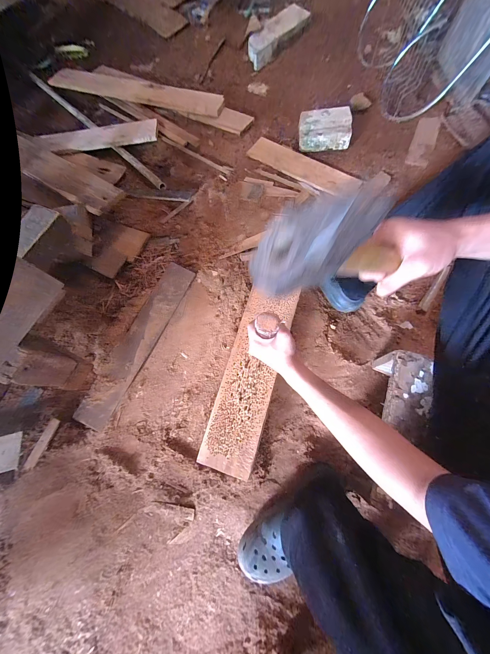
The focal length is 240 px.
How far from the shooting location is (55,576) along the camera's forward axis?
51.6 centimetres

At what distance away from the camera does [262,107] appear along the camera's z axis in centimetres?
108.3

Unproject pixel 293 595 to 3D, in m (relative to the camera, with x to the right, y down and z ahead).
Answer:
(0.099, 0.547, 0.481)

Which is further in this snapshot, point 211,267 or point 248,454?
point 211,267

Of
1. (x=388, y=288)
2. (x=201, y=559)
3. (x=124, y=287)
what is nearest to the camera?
(x=388, y=288)

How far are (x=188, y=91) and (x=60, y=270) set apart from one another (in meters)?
0.878

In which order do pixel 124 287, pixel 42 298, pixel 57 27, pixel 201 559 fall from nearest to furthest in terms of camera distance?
pixel 42 298, pixel 201 559, pixel 124 287, pixel 57 27

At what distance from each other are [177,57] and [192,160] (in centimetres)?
76.2

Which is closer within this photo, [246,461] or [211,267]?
[246,461]

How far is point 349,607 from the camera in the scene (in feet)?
1.007

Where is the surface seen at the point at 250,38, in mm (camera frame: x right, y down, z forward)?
(23, -1236, 1011)

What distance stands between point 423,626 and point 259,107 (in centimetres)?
159.5

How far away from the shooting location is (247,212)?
0.794 m

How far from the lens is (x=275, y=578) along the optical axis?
1.456 ft

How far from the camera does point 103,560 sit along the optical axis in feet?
1.720

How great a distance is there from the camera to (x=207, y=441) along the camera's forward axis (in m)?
0.525

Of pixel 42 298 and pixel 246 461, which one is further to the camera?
pixel 246 461

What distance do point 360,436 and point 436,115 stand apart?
1209 mm

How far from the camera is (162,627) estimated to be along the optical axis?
0.491 m

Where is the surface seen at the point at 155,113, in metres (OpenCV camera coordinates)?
(-0.364, -0.861, 0.952)

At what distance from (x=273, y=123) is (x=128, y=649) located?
153.0 cm

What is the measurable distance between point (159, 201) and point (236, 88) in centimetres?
68.1

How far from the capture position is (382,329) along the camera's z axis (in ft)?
2.153
